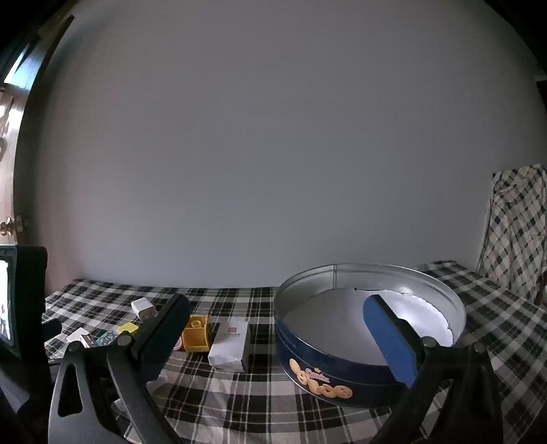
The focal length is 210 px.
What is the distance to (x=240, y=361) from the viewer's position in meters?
0.199

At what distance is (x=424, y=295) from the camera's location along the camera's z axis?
0.900 feet

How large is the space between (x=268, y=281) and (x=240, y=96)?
1.261 feet

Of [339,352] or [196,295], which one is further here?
[196,295]

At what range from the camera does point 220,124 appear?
358 millimetres

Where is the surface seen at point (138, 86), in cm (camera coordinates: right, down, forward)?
(-31.5, -34.2, 31.5)

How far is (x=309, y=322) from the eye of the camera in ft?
0.959

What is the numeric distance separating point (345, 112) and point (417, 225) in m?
0.310

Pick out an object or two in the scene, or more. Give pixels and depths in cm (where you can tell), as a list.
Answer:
- white carton (230, 345): 22.4 cm
- lit screen (4, 296)
- open blue cookie tin (345, 362): 13.7 cm
- plaid cloth (516, 225)
- yellow toy block (196, 333): 22.6 cm

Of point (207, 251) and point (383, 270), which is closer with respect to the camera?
point (383, 270)

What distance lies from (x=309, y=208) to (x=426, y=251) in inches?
13.53

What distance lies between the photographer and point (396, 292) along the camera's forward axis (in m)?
0.329

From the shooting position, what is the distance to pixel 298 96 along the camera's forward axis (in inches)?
13.63

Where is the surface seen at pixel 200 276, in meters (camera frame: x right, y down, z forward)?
(-0.160, 0.089, 0.425)

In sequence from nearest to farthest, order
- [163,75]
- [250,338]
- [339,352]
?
[339,352]
[250,338]
[163,75]

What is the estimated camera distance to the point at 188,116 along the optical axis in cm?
34.9

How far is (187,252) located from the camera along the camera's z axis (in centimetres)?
41.3

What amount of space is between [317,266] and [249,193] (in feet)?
0.669
